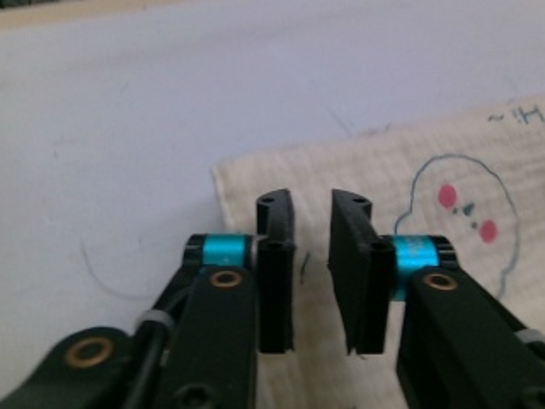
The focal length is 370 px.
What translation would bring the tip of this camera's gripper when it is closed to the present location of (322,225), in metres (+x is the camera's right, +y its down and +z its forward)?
(0.011, 0.001, 0.039)

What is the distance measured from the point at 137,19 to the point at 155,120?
113 millimetres

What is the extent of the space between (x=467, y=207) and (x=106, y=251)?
163mm

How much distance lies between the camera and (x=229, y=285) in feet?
0.22

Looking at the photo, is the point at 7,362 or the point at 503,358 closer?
the point at 503,358

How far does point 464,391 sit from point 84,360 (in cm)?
5.4

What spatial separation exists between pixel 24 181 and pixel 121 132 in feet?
0.17

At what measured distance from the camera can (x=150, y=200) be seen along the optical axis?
17.2 centimetres

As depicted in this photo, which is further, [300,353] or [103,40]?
[103,40]

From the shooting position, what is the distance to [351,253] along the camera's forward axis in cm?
8.6

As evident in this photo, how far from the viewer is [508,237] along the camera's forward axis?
16.8 centimetres

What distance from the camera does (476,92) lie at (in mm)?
240

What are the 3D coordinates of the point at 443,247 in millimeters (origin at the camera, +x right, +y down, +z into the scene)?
(37, 10, 80)

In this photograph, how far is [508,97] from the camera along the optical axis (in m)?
0.24

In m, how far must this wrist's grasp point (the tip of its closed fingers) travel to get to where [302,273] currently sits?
0.03

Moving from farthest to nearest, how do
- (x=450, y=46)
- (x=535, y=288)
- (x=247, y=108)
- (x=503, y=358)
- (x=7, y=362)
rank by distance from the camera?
(x=450, y=46) > (x=247, y=108) > (x=535, y=288) > (x=7, y=362) > (x=503, y=358)

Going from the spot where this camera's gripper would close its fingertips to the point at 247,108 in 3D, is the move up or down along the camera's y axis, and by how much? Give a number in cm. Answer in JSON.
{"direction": "up", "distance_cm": 6.4}

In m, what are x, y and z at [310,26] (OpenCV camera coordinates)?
(0.029, -0.134, 0.276)

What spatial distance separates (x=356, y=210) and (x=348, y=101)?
14.6 cm

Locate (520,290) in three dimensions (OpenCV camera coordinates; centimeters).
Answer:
(10.2, 3.6, 15.1)

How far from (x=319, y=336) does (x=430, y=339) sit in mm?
60

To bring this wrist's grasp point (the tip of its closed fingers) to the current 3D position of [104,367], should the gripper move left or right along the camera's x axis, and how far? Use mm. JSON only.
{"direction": "left", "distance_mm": 34}

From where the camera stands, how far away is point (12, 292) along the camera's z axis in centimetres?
14.2

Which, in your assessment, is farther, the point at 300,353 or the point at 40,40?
the point at 40,40

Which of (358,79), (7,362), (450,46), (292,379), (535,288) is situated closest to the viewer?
(292,379)

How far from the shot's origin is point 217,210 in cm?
17.1

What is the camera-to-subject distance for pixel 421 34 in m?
0.28
